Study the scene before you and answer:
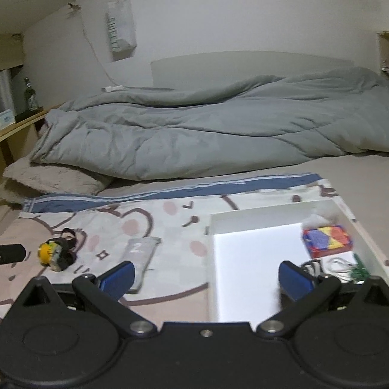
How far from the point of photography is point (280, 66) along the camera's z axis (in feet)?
3.205

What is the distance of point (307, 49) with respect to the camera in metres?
0.919

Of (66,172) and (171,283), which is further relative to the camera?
(66,172)

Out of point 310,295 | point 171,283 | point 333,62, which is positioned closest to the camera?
point 310,295

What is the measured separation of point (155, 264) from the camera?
412 millimetres

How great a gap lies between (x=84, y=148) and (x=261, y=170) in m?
0.582

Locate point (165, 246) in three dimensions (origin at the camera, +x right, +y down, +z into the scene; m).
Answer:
(-0.061, 0.105, 0.450)

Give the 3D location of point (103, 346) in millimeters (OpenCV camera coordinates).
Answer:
(-24, 38, 44)

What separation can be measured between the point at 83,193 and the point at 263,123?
632 mm

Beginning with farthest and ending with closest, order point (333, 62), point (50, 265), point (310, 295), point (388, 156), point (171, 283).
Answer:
point (333, 62) → point (388, 156) → point (50, 265) → point (171, 283) → point (310, 295)

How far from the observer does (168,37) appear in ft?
3.127

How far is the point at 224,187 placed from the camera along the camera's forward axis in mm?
595

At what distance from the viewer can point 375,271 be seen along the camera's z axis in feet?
0.829

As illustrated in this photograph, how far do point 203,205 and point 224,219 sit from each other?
0.085m

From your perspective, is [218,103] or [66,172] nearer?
[66,172]

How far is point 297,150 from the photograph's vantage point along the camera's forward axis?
2.198ft

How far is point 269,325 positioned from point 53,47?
5.156 ft

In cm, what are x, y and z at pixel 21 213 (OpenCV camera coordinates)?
(-61.4, 5.4, 61.2)

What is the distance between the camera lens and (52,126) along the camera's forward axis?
633 mm

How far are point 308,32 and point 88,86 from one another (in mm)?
1287

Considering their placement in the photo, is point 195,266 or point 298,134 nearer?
point 195,266

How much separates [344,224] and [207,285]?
0.291 meters

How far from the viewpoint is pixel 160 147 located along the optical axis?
2.343ft
